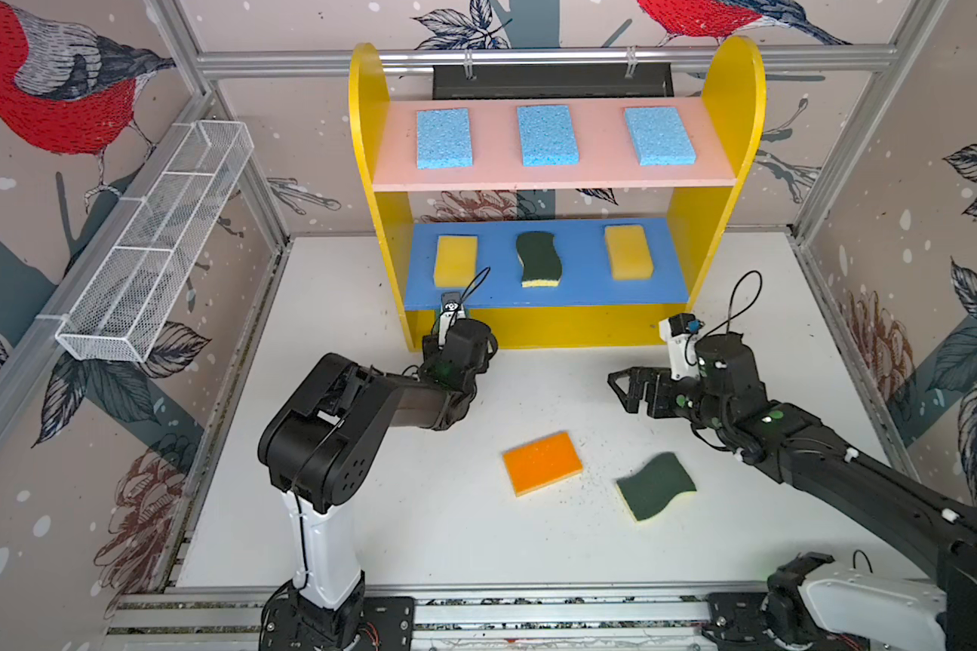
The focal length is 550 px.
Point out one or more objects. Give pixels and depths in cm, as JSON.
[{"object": "orange topped sponge", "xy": [533, 465], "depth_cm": 88.0}, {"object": "yellow sponge on scourers", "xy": [630, 254], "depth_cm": 97.5}, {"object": "yellow shelf unit", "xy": [515, 283], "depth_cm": 95.4}, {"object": "aluminium front rail", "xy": [194, 627], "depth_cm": 76.3}, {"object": "white wire mesh basket", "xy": [192, 193], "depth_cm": 86.9}]
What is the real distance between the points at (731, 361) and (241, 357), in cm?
91.4
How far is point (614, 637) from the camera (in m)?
0.743
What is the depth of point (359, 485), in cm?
54.6
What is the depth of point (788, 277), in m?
1.160
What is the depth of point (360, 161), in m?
0.700
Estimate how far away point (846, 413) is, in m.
0.964
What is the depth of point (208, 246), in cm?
80.1
